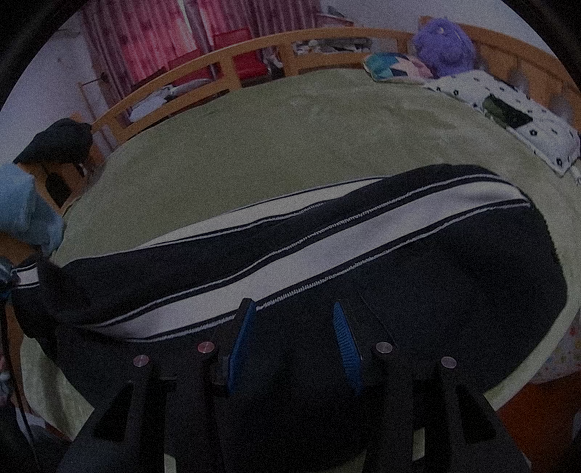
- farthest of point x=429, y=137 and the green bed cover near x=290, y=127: the green bed cover near x=290, y=127
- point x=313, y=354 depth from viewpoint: 6.4 inches
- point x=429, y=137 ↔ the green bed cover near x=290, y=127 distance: 12.1 inches
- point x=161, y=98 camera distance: 52.6 inches
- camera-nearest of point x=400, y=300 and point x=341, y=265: point x=400, y=300
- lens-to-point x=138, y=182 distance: 19.2 inches
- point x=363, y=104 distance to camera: 19.4 inches
